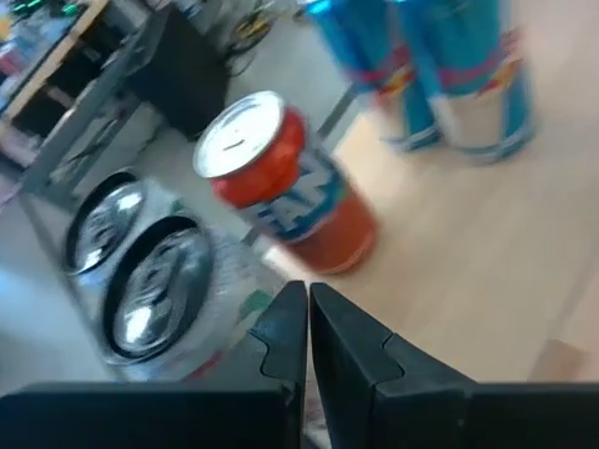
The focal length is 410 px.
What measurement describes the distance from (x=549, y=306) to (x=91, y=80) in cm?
279.9

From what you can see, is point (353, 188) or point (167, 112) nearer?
point (353, 188)

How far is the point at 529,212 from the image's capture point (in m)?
0.237

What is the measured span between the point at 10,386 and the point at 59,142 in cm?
147.6

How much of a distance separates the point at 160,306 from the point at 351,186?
0.151m

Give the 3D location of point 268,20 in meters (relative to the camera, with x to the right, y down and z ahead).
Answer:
(-0.212, -1.387, 2.739)

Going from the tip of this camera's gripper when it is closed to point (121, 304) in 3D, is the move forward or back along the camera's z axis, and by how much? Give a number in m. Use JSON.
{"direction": "forward", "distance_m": 0.024}

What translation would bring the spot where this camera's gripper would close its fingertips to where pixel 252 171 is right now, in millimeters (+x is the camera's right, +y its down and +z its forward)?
(-25, -46, 86)

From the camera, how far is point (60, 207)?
8.034 ft

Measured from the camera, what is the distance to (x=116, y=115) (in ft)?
8.749

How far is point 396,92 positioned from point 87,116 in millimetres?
2610

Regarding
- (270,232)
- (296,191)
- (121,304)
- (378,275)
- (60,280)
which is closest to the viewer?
(121,304)

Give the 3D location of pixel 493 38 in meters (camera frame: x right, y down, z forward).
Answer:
(0.089, -0.086, 0.193)

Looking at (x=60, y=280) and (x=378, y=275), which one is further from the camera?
(x=60, y=280)

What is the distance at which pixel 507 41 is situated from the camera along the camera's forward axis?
0.199 meters

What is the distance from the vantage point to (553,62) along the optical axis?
27.8cm

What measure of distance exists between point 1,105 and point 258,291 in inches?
104.65

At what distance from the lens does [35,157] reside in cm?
234.9

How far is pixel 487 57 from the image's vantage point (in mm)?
199

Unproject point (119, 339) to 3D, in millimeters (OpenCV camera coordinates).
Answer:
(-59, 38, 127)

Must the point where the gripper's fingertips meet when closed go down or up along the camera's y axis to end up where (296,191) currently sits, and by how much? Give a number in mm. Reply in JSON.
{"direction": "up", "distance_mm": 37}

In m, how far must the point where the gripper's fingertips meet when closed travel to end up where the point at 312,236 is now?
0.125

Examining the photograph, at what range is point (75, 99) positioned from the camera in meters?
2.421

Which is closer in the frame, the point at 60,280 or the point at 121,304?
the point at 121,304

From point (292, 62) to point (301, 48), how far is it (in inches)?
4.38

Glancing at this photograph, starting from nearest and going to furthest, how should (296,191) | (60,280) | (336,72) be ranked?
(296,191)
(336,72)
(60,280)

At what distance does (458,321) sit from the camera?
228 millimetres
